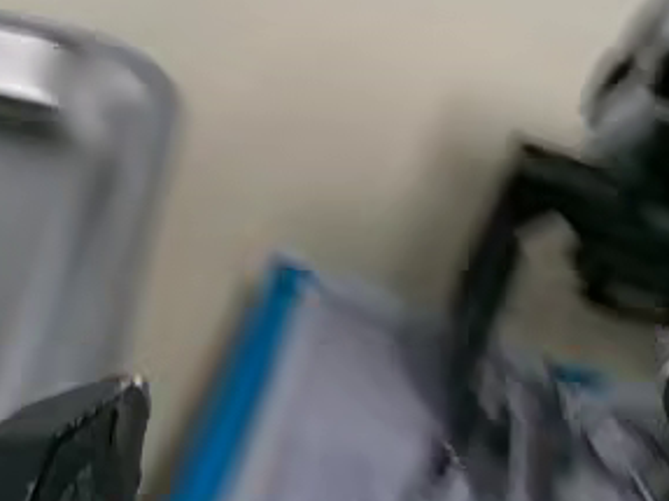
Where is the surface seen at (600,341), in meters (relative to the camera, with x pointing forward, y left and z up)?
(0.287, -0.084, -0.029)

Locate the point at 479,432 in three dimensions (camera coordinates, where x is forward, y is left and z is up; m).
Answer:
(0.235, -0.038, -0.047)

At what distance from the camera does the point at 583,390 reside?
260 millimetres

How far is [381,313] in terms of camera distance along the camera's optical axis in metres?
0.271

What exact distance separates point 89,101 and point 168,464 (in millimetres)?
156

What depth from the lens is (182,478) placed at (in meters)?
0.204

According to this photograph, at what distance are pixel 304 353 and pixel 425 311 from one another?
44mm

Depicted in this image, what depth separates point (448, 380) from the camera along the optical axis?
9.77 inches

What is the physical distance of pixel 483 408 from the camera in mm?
242

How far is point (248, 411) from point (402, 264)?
0.090 m

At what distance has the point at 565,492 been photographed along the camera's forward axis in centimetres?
22.5

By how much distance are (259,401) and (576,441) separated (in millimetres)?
85

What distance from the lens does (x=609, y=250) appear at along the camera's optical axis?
273 millimetres

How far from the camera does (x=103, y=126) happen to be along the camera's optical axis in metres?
0.310

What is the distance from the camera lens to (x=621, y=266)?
0.910 ft

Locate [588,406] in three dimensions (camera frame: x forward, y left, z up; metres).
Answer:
(0.254, -0.071, -0.044)
